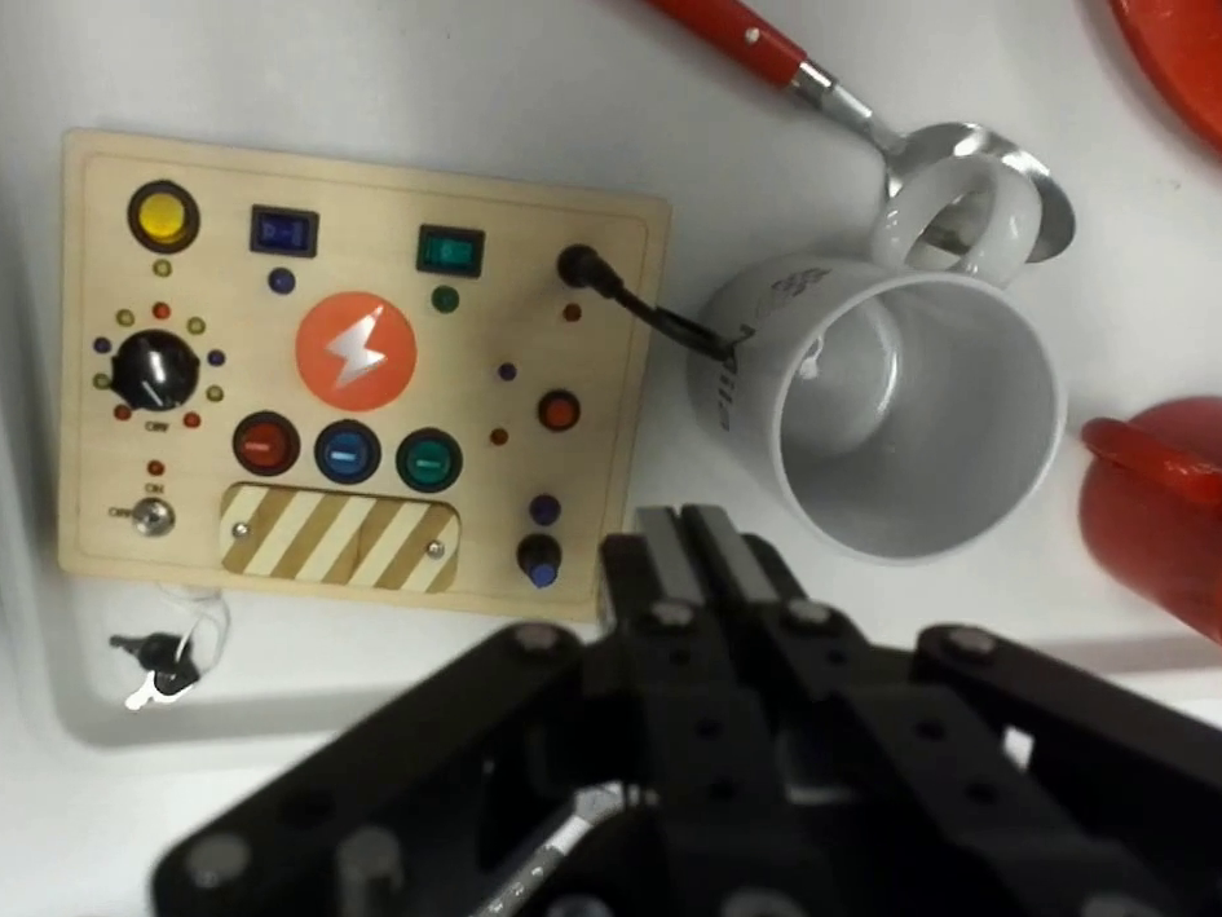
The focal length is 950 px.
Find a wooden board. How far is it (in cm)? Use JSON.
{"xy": [374, 263], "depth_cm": 30.8}
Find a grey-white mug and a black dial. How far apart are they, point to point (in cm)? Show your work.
Grey-white mug: at (916, 426), depth ≈ 32.2 cm
Black dial: at (155, 369), depth ≈ 30.8 cm
Difference across the image ≈ 25.3 cm
Depth difference = 32.2 - 30.8 = 1.4 cm
Straight-line distance = √(difference across the image² + depth difference²) = √(25.3² + 1.4²) = 25.3 cm
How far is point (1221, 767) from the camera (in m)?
0.100
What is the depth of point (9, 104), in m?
0.315
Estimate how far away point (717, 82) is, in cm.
32.0
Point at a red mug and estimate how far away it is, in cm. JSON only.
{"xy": [1176, 502], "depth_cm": 30.6}
